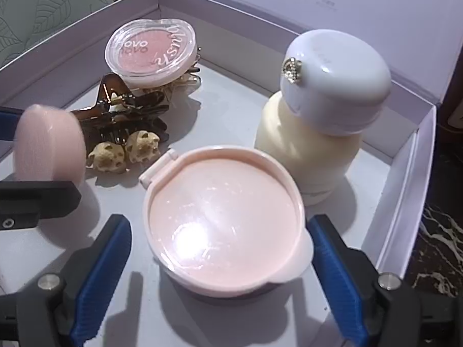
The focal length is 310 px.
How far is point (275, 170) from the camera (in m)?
0.121
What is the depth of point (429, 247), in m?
0.157
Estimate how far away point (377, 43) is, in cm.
16.6
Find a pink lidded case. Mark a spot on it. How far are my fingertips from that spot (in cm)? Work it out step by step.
Where the fingertips would meet: at (220, 222), depth ≈ 12.9 cm
Pink lidded case: at (225, 226), depth ≈ 10.8 cm
Forward = object depth - fingertip depth = 10.8 - 12.9 = -2.1 cm
Right of the fingertips ≈ 0.1 cm
Down from the fingertips ≈ -0.4 cm
Distance = √(forward² + right² + down²) = √((-2.1)² + 0.1² + (-0.4)²) = 2.1 cm
